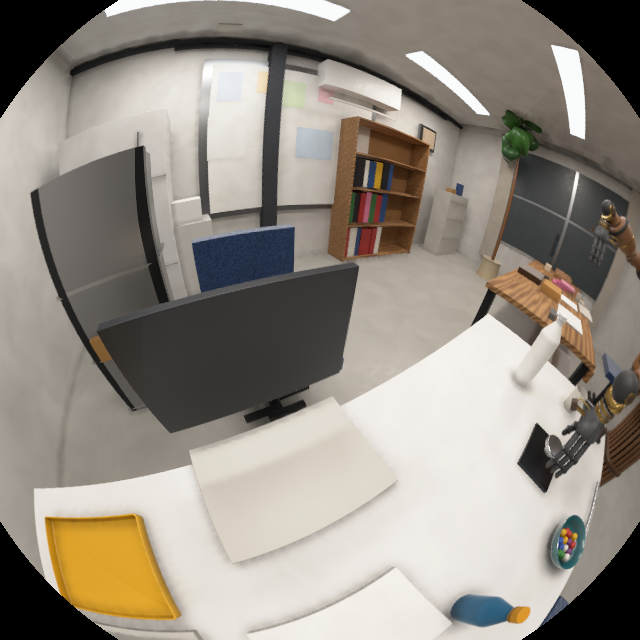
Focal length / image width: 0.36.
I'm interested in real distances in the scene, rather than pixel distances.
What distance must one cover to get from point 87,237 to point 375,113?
3521mm

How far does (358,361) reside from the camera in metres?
1.595

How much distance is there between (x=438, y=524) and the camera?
0.875ft

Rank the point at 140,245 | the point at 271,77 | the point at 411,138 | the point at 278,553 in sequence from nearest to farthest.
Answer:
the point at 278,553 < the point at 140,245 < the point at 271,77 < the point at 411,138

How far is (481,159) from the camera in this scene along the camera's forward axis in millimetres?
2962

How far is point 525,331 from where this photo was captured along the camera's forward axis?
2072 millimetres

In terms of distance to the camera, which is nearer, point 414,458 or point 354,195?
point 414,458

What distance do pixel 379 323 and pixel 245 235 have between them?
1.455 m

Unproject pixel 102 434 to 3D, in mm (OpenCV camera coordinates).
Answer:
(-1375, 724, 833)

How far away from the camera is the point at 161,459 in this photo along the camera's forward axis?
85.6 cm

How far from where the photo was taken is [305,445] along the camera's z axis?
399 millimetres

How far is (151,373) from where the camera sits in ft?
0.709

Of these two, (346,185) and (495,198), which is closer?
(346,185)

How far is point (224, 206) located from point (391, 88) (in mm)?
2806

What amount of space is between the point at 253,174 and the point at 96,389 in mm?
2540

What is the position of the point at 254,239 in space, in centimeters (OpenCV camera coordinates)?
(-26.8, -33.0, 86.8)

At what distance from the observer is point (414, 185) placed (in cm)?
308.2

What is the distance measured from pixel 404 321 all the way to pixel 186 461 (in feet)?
6.603

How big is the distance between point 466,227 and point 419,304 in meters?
3.197

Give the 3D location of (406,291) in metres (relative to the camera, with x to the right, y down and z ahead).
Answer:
(1.009, -0.333, 2.515)

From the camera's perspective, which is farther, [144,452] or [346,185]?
[346,185]

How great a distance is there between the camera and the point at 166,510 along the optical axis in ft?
0.818

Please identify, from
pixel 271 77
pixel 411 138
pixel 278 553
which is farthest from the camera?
pixel 411 138
